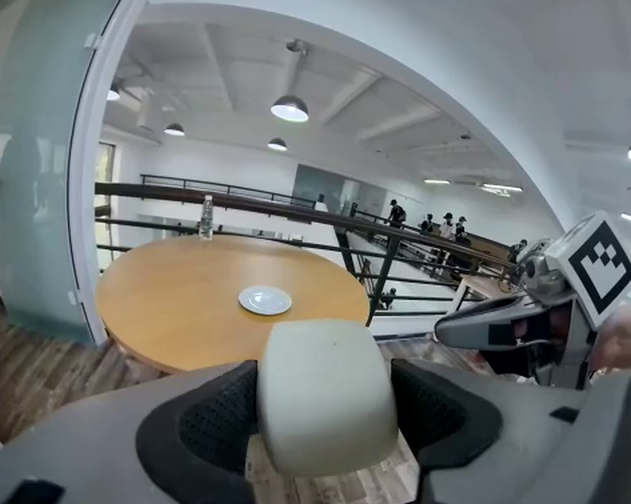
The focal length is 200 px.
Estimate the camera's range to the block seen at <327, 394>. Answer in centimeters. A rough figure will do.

approx. 6 centimeters

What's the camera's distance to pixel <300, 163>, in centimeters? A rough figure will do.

approx. 640 centimeters

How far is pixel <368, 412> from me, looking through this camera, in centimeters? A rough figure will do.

approx. 6 centimeters

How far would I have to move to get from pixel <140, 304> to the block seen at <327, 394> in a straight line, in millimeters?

approx. 564 millimeters

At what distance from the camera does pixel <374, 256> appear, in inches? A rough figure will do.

approx. 59 inches

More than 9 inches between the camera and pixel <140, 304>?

yes

